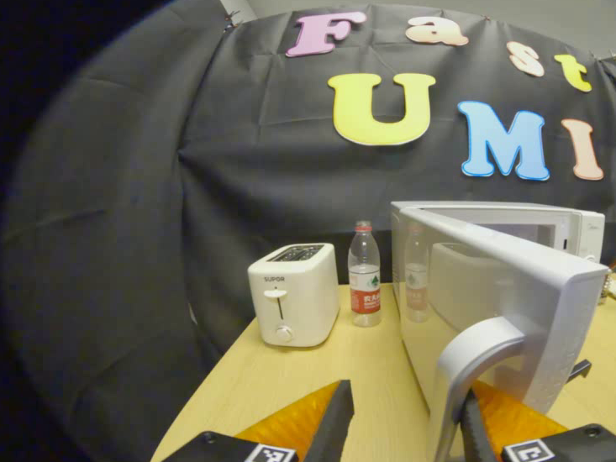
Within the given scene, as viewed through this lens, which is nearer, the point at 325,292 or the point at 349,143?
the point at 325,292

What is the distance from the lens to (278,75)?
0.807 metres

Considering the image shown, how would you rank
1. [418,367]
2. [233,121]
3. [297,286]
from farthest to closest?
[233,121]
[297,286]
[418,367]

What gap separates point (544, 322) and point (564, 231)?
0.484 meters

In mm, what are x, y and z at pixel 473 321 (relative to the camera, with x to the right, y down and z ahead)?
(101, 64, 135)

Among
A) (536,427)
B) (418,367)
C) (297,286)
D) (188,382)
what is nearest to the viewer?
(536,427)

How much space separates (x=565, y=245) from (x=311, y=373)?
566mm

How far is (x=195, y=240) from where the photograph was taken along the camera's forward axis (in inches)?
33.56

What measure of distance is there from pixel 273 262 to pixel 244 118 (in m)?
0.591

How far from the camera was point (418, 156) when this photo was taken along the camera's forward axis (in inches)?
29.54

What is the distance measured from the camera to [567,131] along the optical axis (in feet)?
2.083

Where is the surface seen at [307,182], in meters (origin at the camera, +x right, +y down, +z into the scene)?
(-0.008, -0.162, 0.793)

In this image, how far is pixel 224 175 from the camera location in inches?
32.26

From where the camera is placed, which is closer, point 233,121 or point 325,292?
point 325,292

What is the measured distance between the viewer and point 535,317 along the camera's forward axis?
7.6 cm

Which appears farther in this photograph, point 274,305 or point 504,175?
point 504,175

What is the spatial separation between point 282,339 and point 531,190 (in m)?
0.942

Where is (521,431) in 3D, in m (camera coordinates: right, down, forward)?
(0.070, 0.084, 0.047)

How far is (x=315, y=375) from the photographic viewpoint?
376 millimetres

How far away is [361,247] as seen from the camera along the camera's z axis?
0.536 meters

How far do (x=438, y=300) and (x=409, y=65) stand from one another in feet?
3.107

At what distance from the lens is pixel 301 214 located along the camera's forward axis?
31.53 inches

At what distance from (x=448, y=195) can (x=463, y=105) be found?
38.6 centimetres
